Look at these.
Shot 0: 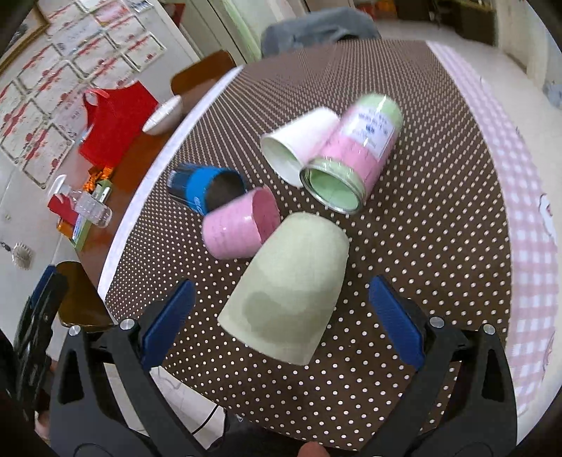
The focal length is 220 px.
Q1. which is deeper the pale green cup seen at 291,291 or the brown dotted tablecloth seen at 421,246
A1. The brown dotted tablecloth, I'd say.

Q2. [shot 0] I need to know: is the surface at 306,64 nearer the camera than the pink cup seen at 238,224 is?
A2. no

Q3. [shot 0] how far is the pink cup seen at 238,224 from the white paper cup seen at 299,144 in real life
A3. I get 0.098 m.

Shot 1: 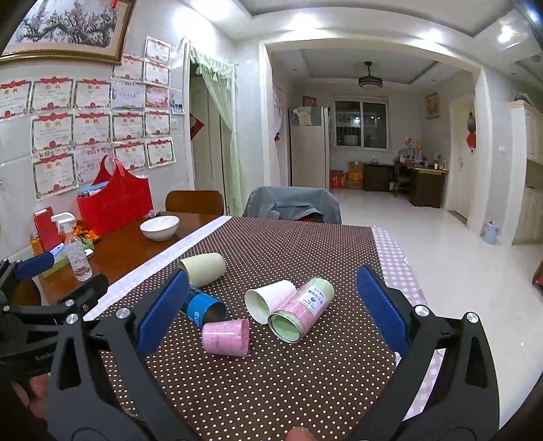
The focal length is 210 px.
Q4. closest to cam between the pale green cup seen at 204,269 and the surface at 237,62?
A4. Should be the pale green cup seen at 204,269.

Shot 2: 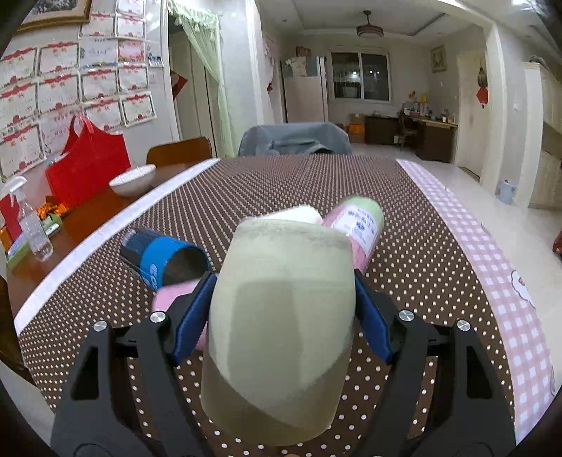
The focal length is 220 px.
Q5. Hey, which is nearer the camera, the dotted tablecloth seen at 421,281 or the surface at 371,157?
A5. The dotted tablecloth seen at 421,281 sits closer.

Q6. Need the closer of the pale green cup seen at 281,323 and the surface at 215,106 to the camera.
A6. The pale green cup seen at 281,323 is closer to the camera.

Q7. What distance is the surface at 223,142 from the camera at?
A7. Estimated at 2.263 m.

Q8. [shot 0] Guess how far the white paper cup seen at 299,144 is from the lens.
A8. I'd say 0.208 m.

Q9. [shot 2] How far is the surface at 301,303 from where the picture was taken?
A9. 0.086 m from the camera.

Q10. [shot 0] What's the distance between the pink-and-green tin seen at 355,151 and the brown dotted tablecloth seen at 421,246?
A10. Looks like 0.106 m.

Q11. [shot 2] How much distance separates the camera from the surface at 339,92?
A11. It's about 4.069 m away.

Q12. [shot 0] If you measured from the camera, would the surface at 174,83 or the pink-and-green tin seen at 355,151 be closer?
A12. It looks like the pink-and-green tin seen at 355,151 is nearer.

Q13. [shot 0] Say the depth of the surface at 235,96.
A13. Close to 0.482 m.

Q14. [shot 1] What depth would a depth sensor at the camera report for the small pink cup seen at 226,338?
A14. It's 0.269 m away.

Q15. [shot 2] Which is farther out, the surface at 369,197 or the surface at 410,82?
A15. The more distant is the surface at 410,82.

